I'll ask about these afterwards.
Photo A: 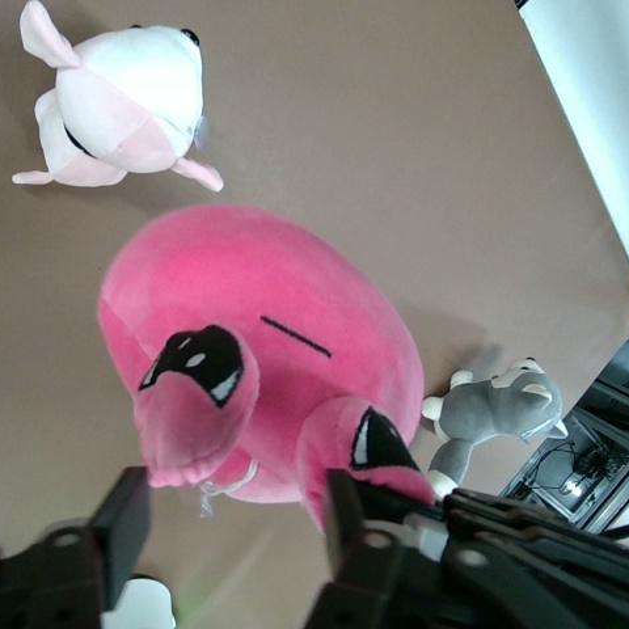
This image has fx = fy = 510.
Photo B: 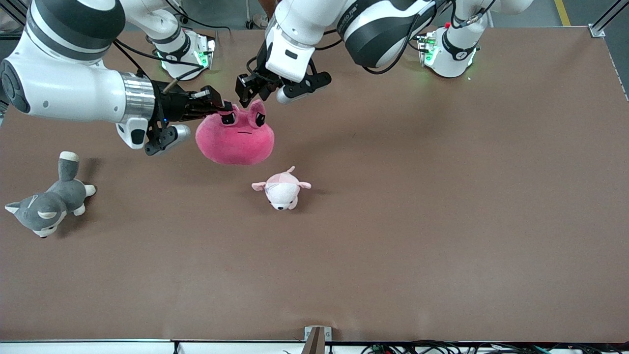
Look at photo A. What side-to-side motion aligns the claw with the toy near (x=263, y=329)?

Right 9 mm.

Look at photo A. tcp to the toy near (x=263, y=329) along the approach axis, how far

~86 mm.

